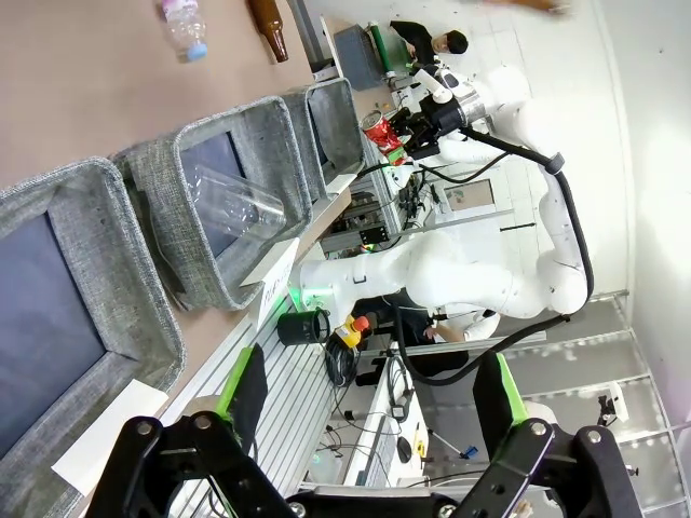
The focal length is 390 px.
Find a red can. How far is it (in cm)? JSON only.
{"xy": [384, 135], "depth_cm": 75.3}
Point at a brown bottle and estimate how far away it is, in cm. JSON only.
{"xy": [267, 16], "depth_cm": 70.3}
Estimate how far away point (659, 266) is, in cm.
253.3
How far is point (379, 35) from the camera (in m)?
1.648
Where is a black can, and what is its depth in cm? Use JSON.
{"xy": [303, 328], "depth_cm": 91.0}
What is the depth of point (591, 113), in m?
2.693
